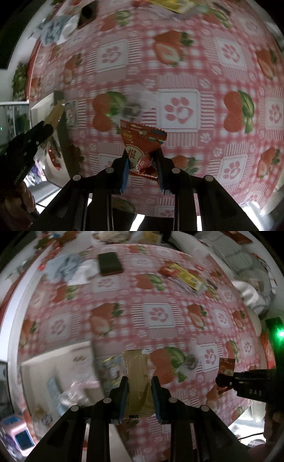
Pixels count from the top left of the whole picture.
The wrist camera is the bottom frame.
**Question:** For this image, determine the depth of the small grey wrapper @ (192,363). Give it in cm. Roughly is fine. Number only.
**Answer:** 24

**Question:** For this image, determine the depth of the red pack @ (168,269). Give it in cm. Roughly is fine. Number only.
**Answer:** 27

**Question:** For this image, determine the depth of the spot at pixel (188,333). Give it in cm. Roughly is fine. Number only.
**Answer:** 26

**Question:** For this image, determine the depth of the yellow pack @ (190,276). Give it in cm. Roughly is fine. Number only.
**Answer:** 30

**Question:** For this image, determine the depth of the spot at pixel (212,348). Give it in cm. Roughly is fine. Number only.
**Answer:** 26

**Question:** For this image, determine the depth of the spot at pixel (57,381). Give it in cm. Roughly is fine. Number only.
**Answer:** 18

